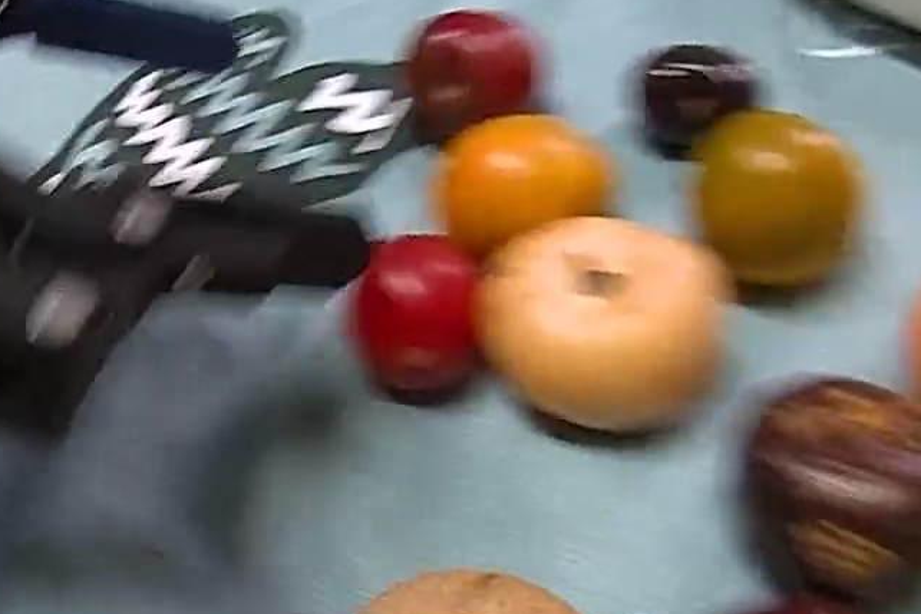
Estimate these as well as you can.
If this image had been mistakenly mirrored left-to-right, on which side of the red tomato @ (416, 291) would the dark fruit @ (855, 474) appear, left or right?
left

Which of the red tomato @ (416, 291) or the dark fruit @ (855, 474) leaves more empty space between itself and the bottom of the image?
the red tomato

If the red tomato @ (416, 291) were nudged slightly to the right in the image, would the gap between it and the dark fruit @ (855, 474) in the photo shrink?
yes

